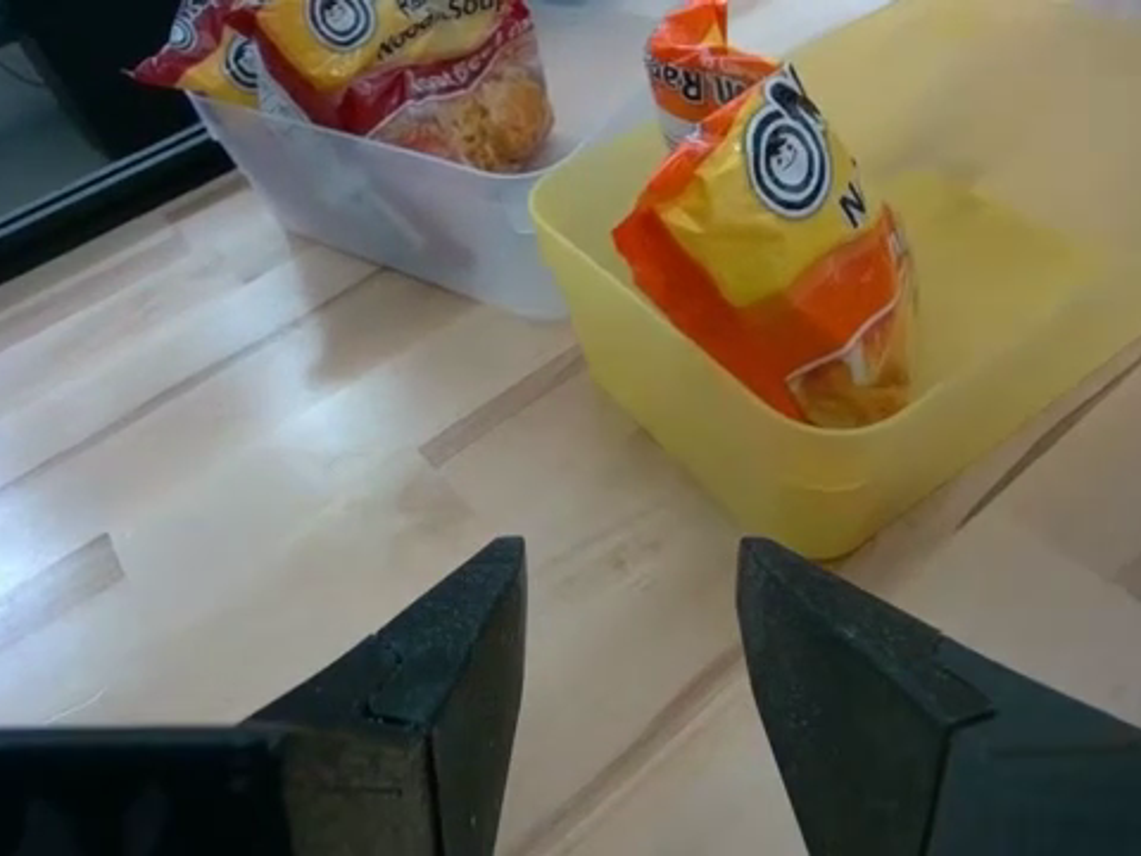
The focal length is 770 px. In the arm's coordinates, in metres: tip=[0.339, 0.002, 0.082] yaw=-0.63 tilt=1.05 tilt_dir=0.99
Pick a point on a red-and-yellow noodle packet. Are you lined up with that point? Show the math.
Red-and-yellow noodle packet: pixel (759, 246)
Where the gripper would land if lowered straight down: (644, 770)
Offset right in the image ≈ 0.031 m
Offset up in the image ≈ 0.081 m
Image right, in the arm's axes = (cos(yaw), sin(yaw)) = (cos(-0.63), sin(-0.63)) = (0.808, -0.589)
Image up, in the arm's axes = (-sin(yaw), cos(yaw)) = (0.589, 0.808)
Move = offset right · image right + offset up · image up = 0.031 · (0.808, -0.589) + 0.081 · (0.589, 0.808) = (0.073, 0.047) m
Target = tip + move = (0.339, 0.002) + (0.073, 0.047) = (0.412, 0.049) m
Distance to move = √(0.073² + 0.047²) = 0.087 m
Lined up (within 0.02 m)? 0.087 ≥ 0.02, so no
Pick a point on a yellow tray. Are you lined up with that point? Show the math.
Yellow tray: pixel (1075, 143)
Where the gripper would land if lowered straight down: (644, 770)
Offset right in the image ≈ 0.166 m
Offset up in the image ≈ 0.195 m
Image right, in the arm's axes = (cos(yaw), sin(yaw)) = (cos(-0.63), sin(-0.63)) = (0.808, -0.589)
Image up, in the arm's axes = (-sin(yaw), cos(yaw)) = (0.589, 0.808)
Move = offset right · image right + offset up · image up = 0.166 · (0.808, -0.589) + 0.195 · (0.589, 0.808) = (0.249, 0.060) m
Target = tip + move = (0.339, 0.002) + (0.249, 0.060) = (0.588, 0.062) m
Distance to move = √(0.249² + 0.060²) = 0.256 m
Lined up (within 0.02 m)? 0.256 ≥ 0.02, so no
